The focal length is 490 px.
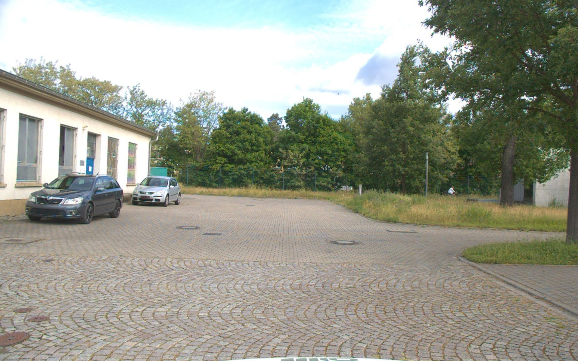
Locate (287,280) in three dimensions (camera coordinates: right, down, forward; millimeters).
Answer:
(-89, 1493, 7401)

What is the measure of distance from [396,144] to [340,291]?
36.8 metres

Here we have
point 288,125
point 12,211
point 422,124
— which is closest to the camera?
point 12,211

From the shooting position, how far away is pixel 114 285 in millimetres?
6737

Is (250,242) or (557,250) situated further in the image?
(250,242)

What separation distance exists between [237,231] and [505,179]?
61.0 feet

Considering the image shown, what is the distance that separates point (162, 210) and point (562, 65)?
17.8 meters

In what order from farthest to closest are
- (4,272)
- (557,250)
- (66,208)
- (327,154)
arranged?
1. (327,154)
2. (66,208)
3. (557,250)
4. (4,272)

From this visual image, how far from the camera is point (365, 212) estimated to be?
72.8 ft

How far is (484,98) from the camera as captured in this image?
35.5 feet

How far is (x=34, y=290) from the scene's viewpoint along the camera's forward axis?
6311mm

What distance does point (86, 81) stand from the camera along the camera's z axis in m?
59.9

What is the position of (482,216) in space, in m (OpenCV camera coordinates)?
(7.02, 1.37, 18.10)

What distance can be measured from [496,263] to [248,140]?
1982 inches

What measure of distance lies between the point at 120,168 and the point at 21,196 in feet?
31.5

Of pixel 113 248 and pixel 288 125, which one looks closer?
pixel 113 248

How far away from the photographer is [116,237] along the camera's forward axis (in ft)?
41.0

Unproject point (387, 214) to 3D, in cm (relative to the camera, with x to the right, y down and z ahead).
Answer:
(377, 140, 1958)

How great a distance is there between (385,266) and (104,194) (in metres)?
10.9

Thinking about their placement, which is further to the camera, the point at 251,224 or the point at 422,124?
the point at 422,124

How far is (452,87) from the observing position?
10.8 meters

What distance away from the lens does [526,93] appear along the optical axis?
10627 millimetres

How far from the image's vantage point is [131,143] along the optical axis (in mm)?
27605
